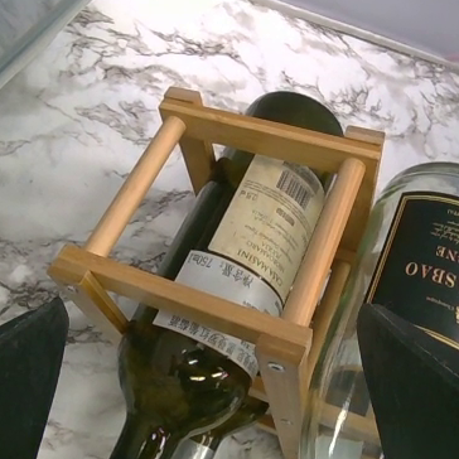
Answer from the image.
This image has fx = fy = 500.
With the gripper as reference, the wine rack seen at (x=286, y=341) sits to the right.
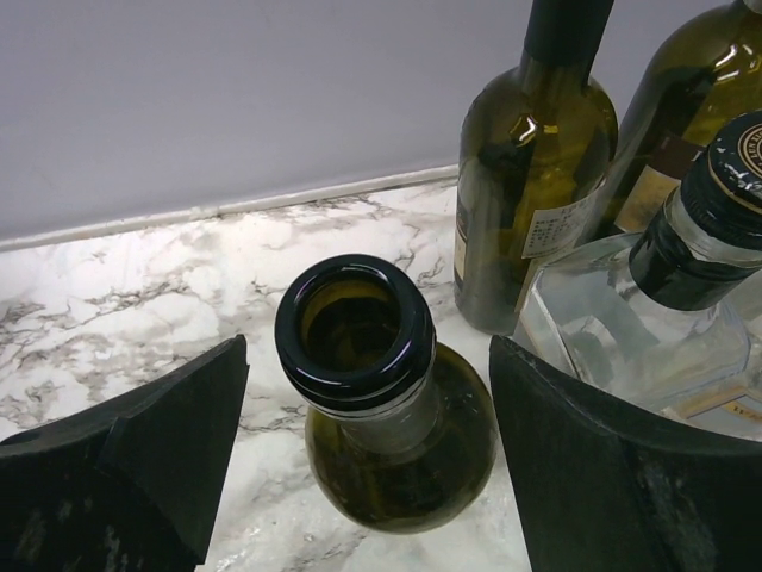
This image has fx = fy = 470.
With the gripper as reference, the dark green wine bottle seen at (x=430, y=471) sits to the right.
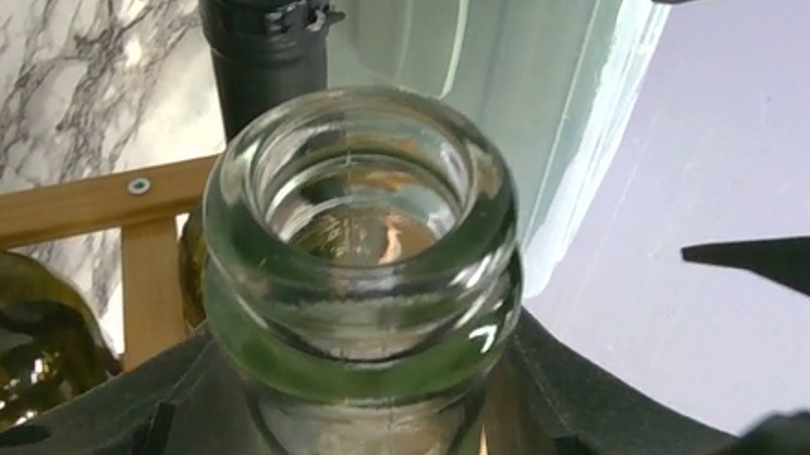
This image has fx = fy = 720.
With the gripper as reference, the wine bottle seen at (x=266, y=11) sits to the left.
